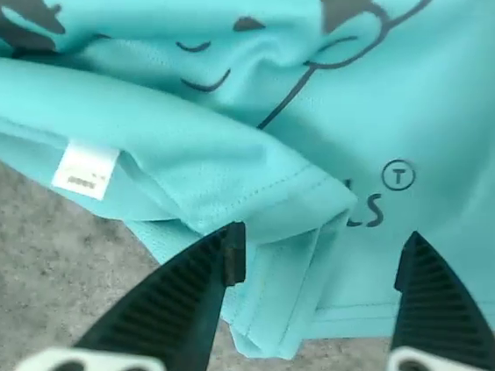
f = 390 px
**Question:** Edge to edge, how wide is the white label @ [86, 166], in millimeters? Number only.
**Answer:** 14

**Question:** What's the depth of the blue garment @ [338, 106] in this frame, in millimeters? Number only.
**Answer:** 137

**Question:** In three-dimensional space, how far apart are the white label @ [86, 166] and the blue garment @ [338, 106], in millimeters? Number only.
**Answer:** 82

